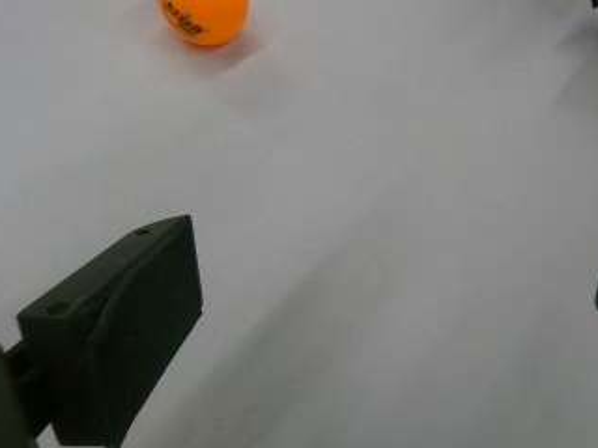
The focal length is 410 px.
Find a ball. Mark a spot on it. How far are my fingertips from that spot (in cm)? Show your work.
Where the fingertips would meet: pixel (391, 231), depth ~ 11.2 cm
Ball: pixel (202, 21), depth ~ 17.7 cm
Ahead = object depth - fingertip depth = 17.7 - 11.2 = 6.5 cm
Right of the fingertips ~ -7.7 cm
Down from the fingertips ~ -9.1 cm
Distance = sqrt(ahead**2 + right**2 + down**2) = sqrt(6.5**2 + (-7.7)**2 + (-9.1)**2) = 13.6 cm
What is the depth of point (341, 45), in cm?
21.9
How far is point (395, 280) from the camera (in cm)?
16.5
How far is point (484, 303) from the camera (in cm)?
16.9
